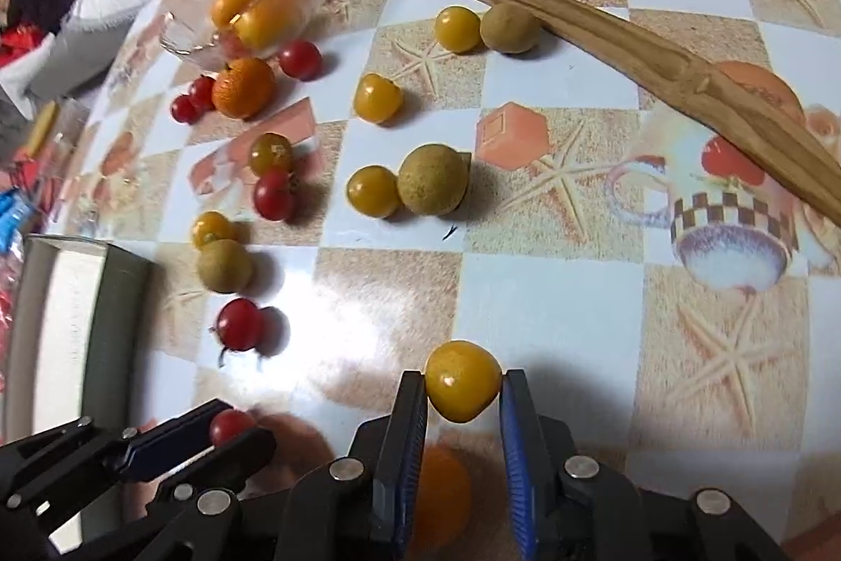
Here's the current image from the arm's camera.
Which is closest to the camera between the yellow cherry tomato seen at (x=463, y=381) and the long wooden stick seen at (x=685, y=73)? the yellow cherry tomato
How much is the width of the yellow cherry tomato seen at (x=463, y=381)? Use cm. 2.1 cm
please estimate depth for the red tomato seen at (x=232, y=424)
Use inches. 5.9 in
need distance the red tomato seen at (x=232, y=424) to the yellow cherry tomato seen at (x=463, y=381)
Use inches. 4.1 in
